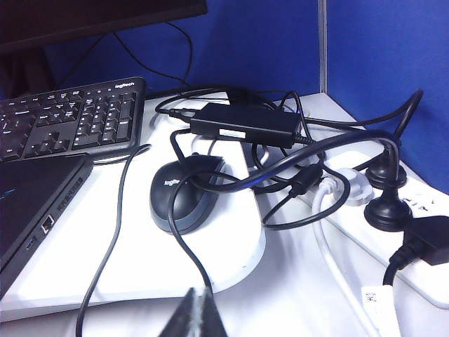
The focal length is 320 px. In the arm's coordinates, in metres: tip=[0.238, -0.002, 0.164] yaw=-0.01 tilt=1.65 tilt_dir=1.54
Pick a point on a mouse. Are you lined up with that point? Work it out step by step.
Mouse: at (184, 199)
Spot straight below the gripper: below the image
Gap right in the image ≈ -0.039 m
Gap up in the image ≈ 0.147 m
Image right, in the arm's axes = (cos(yaw), sin(yaw)) = (cos(-0.01), sin(-0.01)) = (1.000, -0.010)
Image up, in the arm's axes = (-sin(yaw), cos(yaw)) = (0.010, 1.000)
Move = gap right * image right + gap up * image up = -0.039 * (1.000, -0.010) + 0.147 * (0.010, 1.000) = (-0.038, 0.147) m
Goal = tip + move = (0.238, -0.002) + (-0.038, 0.147) = (0.200, 0.145) m
Length of the move = sqrt((-0.038)^2 + 0.147^2) = 0.152 m
Lined up (within 0.02 m)? 0.152 >= 0.02, so no
